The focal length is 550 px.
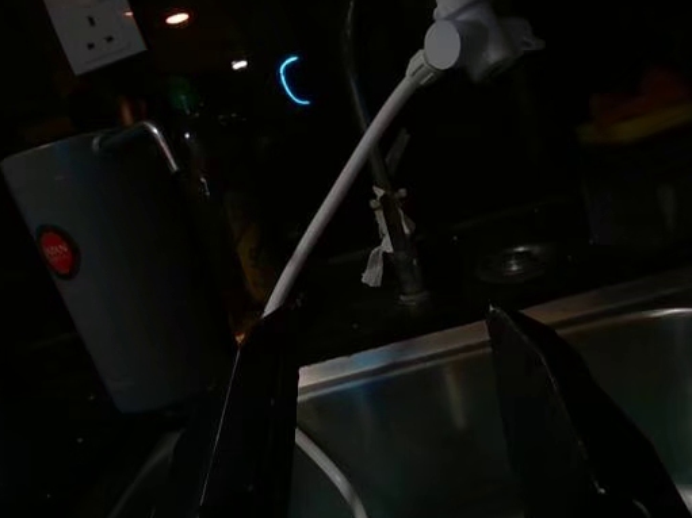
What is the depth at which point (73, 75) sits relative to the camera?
548 millimetres

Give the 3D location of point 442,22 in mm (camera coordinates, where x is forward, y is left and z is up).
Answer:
(319, -58, 142)

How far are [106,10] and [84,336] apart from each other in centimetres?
31.5

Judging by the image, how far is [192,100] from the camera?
49.1 cm

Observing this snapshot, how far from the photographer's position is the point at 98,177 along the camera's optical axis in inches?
16.72

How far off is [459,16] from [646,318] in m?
0.28

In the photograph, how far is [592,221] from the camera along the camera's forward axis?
50.4 cm

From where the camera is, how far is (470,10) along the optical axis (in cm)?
32.8

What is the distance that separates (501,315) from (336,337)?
42.0cm

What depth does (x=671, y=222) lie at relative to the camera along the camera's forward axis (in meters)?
0.46

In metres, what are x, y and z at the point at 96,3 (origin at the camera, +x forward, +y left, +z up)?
(0.523, 0.244, 0.250)

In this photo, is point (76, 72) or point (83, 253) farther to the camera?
point (76, 72)

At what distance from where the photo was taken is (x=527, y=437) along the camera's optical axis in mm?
87

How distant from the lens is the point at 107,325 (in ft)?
1.49

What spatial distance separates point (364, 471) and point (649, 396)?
0.791ft

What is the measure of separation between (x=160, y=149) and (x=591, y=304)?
0.36 m

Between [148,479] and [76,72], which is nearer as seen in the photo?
[148,479]

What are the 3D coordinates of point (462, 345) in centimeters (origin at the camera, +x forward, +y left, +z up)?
(46.0, -9.9, -7.3)

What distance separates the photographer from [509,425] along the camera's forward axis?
0.10 meters

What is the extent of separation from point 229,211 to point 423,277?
7.52 inches
